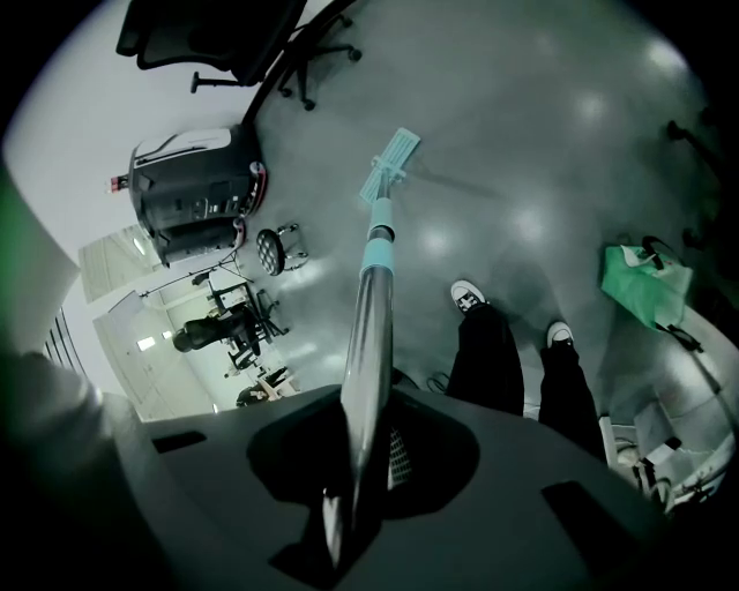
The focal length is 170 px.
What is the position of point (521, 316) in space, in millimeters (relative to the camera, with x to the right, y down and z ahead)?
(616, 84, 575)

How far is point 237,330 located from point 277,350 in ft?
4.54

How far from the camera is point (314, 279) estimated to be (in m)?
1.28

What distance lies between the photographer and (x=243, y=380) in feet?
16.69

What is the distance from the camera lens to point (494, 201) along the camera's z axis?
0.50 metres

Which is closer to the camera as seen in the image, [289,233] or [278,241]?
[278,241]

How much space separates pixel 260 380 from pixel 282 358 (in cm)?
125.8

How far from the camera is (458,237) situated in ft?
2.05

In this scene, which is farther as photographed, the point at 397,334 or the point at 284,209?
the point at 284,209

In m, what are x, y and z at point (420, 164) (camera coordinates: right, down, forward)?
(0.207, -0.534, 0.592)

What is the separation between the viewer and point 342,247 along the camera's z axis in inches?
39.17

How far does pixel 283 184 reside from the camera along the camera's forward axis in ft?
3.60

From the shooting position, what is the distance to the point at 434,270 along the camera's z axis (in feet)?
2.41

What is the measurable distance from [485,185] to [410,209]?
0.31m

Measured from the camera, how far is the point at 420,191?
638 mm

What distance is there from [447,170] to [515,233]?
345mm

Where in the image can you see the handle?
[373, 313]

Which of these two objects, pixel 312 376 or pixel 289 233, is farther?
pixel 312 376
